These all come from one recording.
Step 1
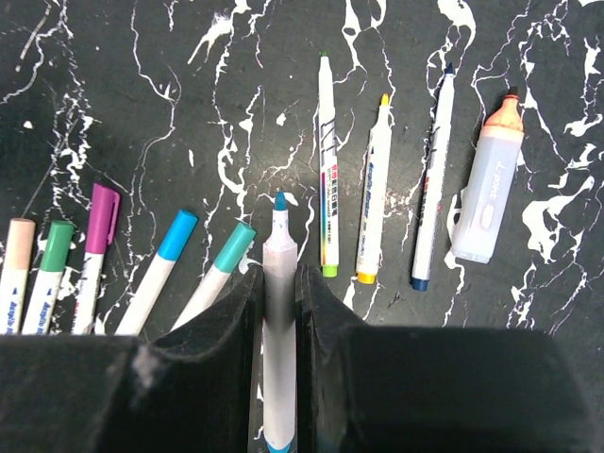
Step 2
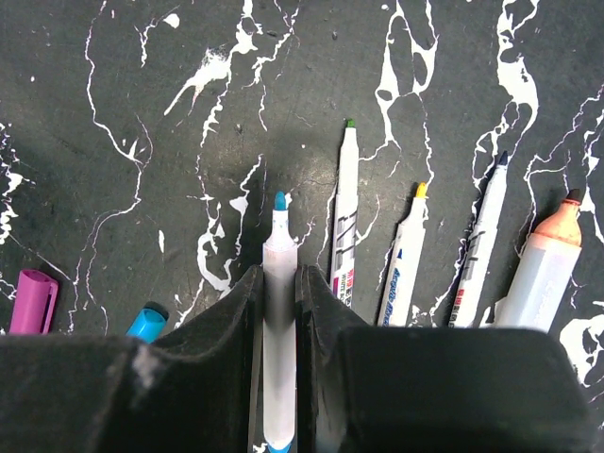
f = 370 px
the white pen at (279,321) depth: 14.3 centimeters.
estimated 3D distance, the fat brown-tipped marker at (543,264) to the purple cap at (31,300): 22.9 centimeters.
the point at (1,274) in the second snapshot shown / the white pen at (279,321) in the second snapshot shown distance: 12.9 centimeters.
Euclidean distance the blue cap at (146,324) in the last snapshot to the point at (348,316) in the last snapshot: 10.9 centimeters.
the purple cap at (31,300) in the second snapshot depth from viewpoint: 15.7 centimeters.
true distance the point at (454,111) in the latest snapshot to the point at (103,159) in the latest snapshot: 16.0 centimeters.
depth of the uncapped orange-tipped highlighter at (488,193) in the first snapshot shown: 21.3 centimeters.
